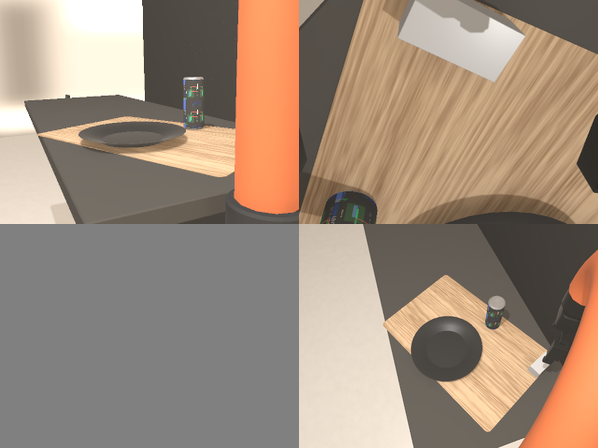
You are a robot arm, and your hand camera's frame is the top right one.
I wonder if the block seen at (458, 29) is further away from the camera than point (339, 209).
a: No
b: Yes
a: No

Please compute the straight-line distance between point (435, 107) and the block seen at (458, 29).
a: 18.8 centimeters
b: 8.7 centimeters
b: 8.7 centimeters

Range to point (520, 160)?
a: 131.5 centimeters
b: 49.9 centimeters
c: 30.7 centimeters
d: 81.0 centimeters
c: 30.7 centimeters

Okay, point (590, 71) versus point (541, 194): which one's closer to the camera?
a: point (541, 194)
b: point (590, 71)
b: point (590, 71)

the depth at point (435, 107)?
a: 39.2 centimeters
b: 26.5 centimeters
b: 26.5 centimeters

